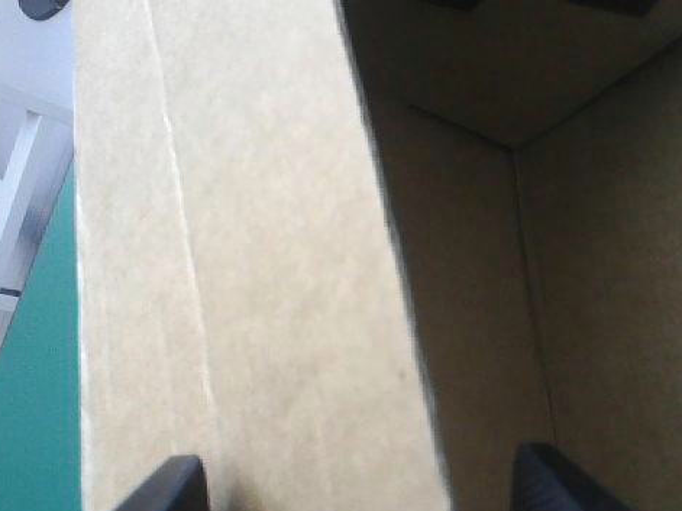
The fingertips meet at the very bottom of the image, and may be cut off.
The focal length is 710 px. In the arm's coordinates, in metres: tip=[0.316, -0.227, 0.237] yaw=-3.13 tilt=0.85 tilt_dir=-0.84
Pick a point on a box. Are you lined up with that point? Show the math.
Box: at (288, 322)
Where the gripper would land if it went straight down: (364, 499)
Error right in the picture ≈ 0.001 m
Error up in the picture ≈ 0.027 m
Picture right, in the arm's axes = (cos(yaw), sin(yaw)) = (cos(-3.13), sin(-3.13)) = (-1.000, -0.012)
Picture up, in the arm's axes = (-sin(yaw), cos(yaw)) = (0.012, -1.000)
Move = error right × picture right + error up × picture up = 0.001 × (-1.000, -0.012) + 0.027 × (0.012, -1.000) = (-0.001, -0.027) m
Goal = tip + move = (0.316, -0.227) + (-0.001, -0.027) = (0.315, -0.254) m
Distance to move = √((-0.001)² + (-0.027)²) = 0.027 m
Lined up (within 0.02 m)? 0.027 ≥ 0.02, so no
